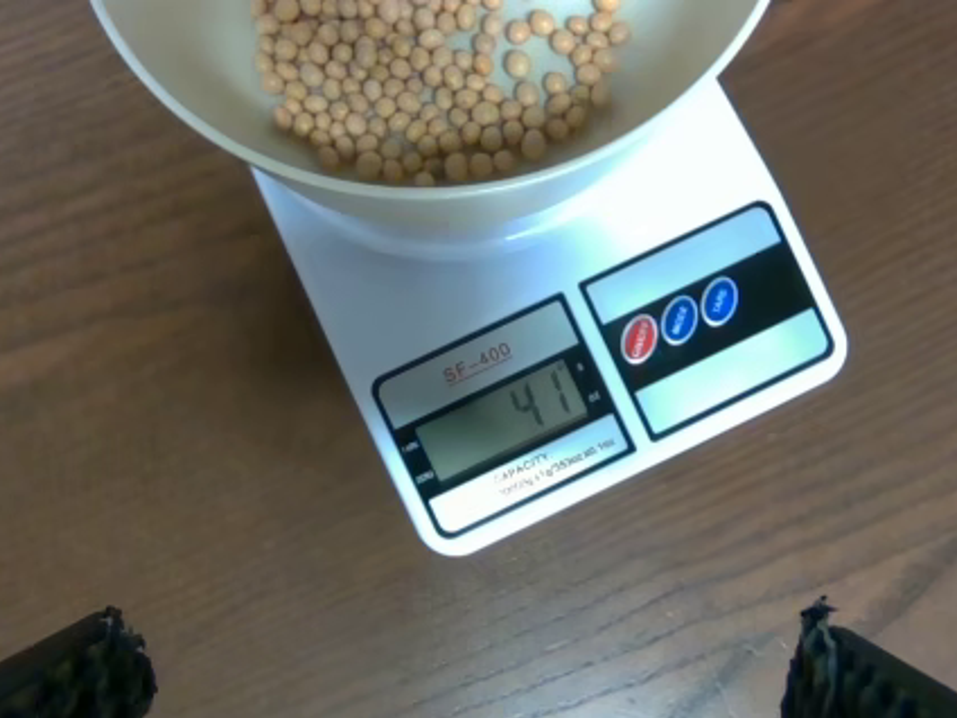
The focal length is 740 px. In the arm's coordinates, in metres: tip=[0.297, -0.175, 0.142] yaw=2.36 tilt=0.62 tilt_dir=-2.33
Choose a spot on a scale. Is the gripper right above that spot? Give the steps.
Scale: pixel (565, 342)
Where the gripper would land: (473, 584)
Gap right in the picture ≈ 0.029 m
Gap up in the picture ≈ 0.078 m
Picture right, in the arm's axes = (cos(yaw), sin(yaw)) = (cos(2.36), sin(2.36)) = (-0.710, 0.704)
Picture up, in the arm's axes = (-sin(yaw), cos(yaw)) = (-0.704, -0.710)
Move = gap right × picture right + gap up × picture up = 0.029 × (-0.710, 0.704) + 0.078 × (-0.704, -0.710) = (-0.076, -0.035) m
Goal = tip + move = (0.297, -0.175) + (-0.076, -0.035) = (0.221, -0.210) m
Distance to move = √((-0.076)² + (-0.035)²) = 0.084 m
Lined up (within 0.02 m)? 0.084 ≥ 0.02, so no
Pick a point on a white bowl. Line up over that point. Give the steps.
White bowl: pixel (183, 41)
Where the gripper would land: (473, 584)
Gap right in the picture ≈ -0.079 m
Gap up in the picture ≈ 0.146 m
Picture right, in the arm's axes = (cos(yaw), sin(yaw)) = (cos(2.36), sin(2.36)) = (-0.710, 0.704)
Picture up, in the arm's axes = (-sin(yaw), cos(yaw)) = (-0.704, -0.710)
Move = gap right × picture right + gap up × picture up = -0.079 × (-0.710, 0.704) + 0.146 × (-0.704, -0.710) = (-0.047, -0.159) m
Goal = tip + move = (0.297, -0.175) + (-0.047, -0.159) = (0.250, -0.334) m
Distance to move = √((-0.047)² + (-0.159)²) = 0.166 m
Lined up before moving (within 0.02 m)? 0.166 ≥ 0.02, so no
